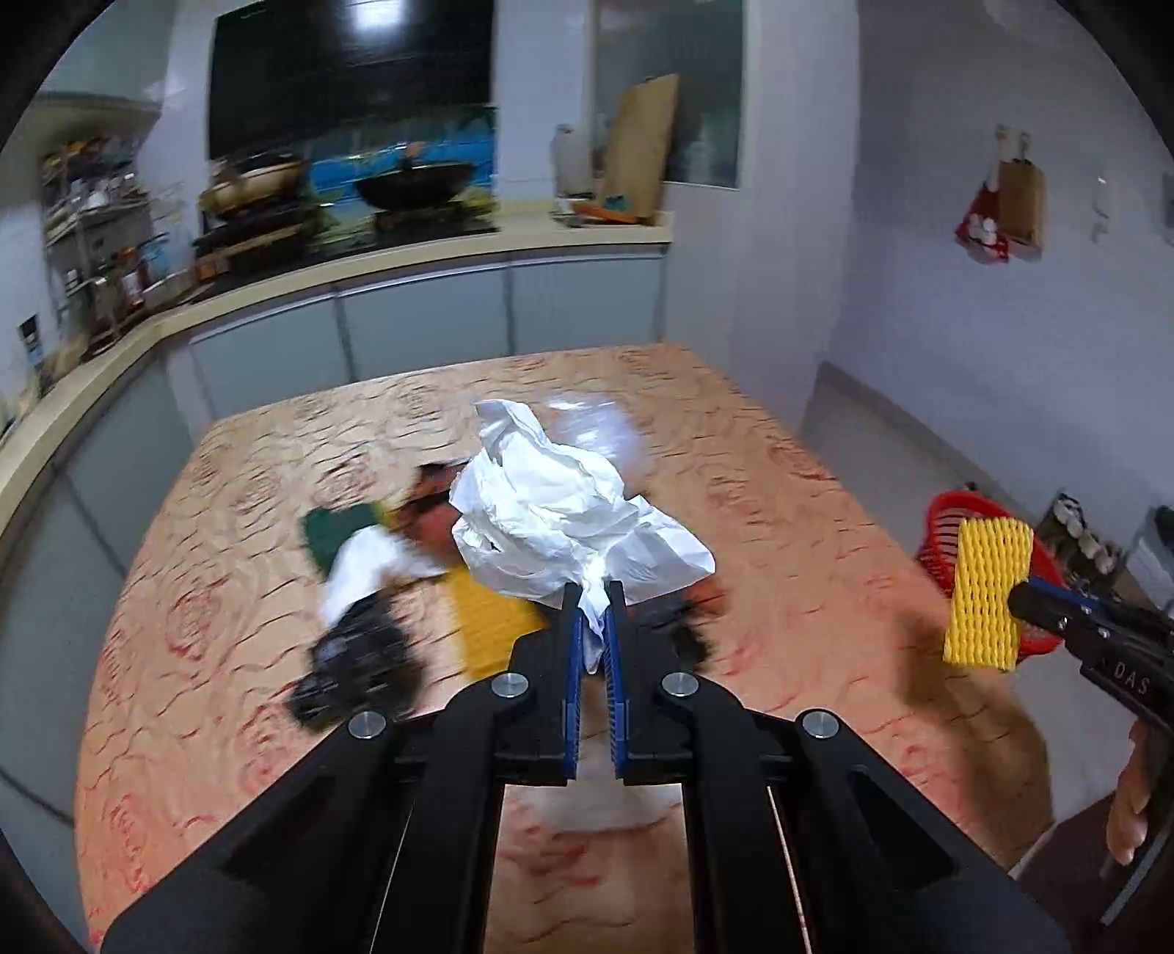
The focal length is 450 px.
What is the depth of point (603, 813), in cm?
16.7
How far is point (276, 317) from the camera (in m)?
0.710
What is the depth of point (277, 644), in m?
0.224
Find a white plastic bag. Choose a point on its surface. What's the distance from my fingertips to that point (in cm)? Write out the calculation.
Where the fingertips would meet: at (585, 605), depth ≈ 13.1 cm
White plastic bag: at (548, 518), depth ≈ 12.8 cm
Ahead = object depth − fingertip depth = 12.8 − 13.1 = -0.3 cm
Right of the fingertips ≈ -1.1 cm
Down from the fingertips ≈ -2.6 cm
Straight-line distance = √(ahead² + right² + down²) = √((-0.3)² + (-1.1)² + (-2.6)²) = 2.8 cm
